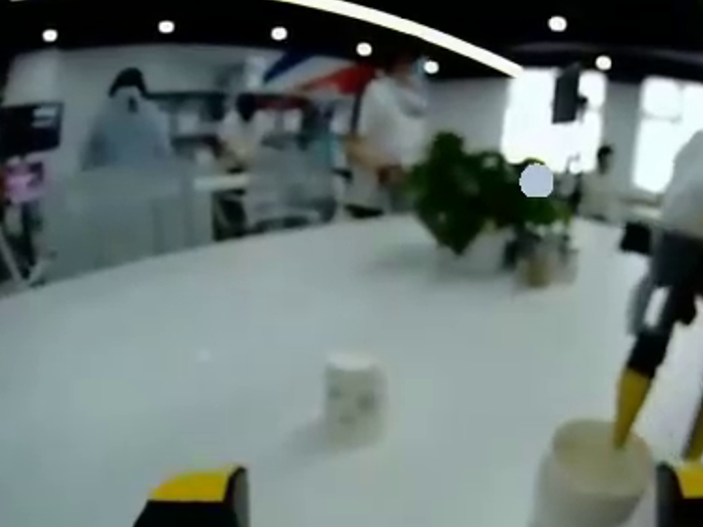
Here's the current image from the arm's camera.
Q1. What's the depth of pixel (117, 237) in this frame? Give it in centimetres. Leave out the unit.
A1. 98.1

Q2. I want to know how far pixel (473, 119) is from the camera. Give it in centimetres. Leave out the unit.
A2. 550.3

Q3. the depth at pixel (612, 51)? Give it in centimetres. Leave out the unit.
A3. 356.0

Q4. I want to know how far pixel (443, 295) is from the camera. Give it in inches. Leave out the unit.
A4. 29.3

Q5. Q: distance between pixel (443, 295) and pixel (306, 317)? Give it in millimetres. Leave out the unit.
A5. 267

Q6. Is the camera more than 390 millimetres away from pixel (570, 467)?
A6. No

